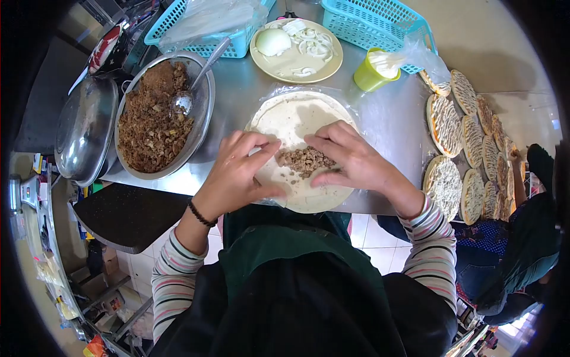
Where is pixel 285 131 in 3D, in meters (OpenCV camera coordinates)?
(-0.005, -0.084, 0.273)

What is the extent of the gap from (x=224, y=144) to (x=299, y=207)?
15.0 centimetres

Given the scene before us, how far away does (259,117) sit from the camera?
0.270 meters

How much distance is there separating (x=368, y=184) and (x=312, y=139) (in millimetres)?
103

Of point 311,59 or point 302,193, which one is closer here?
point 302,193

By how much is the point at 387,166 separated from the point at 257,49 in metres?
0.335

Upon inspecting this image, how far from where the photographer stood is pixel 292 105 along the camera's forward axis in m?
0.273

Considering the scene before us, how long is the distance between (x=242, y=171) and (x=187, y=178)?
0.579 ft

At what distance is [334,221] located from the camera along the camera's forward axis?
468 millimetres

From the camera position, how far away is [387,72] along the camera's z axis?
0.816ft

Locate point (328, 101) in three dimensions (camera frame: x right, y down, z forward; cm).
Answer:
(6.7, -14.1, 27.6)

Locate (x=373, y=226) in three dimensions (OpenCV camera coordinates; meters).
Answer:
(0.561, 0.269, 1.096)

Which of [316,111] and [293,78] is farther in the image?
[293,78]

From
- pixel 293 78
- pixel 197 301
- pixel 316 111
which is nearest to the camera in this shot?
pixel 197 301

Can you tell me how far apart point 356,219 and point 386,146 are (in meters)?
0.792

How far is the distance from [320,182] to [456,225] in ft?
2.163

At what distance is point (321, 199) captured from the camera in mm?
288

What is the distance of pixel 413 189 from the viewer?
0.247m

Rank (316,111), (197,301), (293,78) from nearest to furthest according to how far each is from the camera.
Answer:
(197,301) → (316,111) → (293,78)

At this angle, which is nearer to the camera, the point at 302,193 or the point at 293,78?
the point at 302,193

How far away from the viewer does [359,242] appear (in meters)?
1.132

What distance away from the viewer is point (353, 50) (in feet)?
1.087

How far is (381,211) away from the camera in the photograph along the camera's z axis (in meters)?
0.400
